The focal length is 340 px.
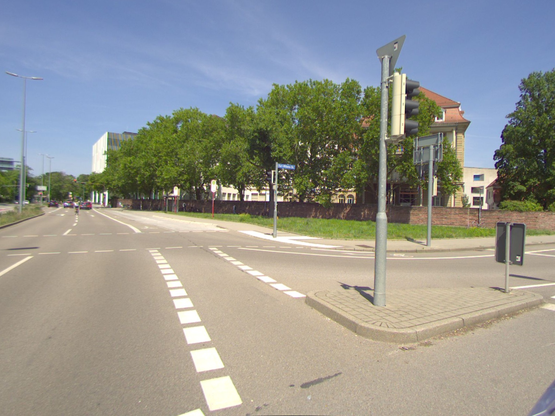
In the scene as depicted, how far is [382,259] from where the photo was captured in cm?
1113

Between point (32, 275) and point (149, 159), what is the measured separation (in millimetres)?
57150

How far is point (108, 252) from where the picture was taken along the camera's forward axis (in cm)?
1056

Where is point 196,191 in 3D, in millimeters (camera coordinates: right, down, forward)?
(-15068, -2879, 64809)

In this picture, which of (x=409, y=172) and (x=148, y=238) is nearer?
(x=148, y=238)

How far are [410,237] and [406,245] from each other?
11.4 ft

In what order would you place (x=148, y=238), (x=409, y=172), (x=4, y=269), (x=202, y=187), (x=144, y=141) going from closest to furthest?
(x=4, y=269)
(x=148, y=238)
(x=409, y=172)
(x=144, y=141)
(x=202, y=187)

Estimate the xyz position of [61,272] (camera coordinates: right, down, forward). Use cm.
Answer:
(-457, 131, 754)

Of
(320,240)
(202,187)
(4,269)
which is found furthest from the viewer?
(202,187)

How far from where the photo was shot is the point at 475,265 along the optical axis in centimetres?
1037

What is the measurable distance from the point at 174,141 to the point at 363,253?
51759 mm

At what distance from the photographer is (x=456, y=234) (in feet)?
69.1

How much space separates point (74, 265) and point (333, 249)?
880 cm

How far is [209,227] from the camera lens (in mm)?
20437

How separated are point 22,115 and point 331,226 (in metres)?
29.6

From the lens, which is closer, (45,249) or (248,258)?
(248,258)

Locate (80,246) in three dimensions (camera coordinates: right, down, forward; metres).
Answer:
(-6.57, 1.24, 11.85)

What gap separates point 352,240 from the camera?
1630cm

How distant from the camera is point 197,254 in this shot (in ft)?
33.1

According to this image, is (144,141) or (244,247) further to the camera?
(144,141)

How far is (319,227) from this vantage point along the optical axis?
2163 centimetres

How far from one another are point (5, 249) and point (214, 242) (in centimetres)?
635

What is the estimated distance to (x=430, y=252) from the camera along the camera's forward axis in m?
13.9
